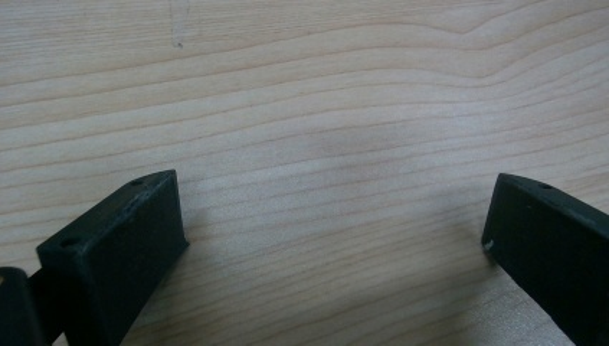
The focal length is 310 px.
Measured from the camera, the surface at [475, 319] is 8.6 cm away.
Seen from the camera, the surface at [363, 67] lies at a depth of 12.5 cm.
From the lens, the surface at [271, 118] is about 11.4 cm away.
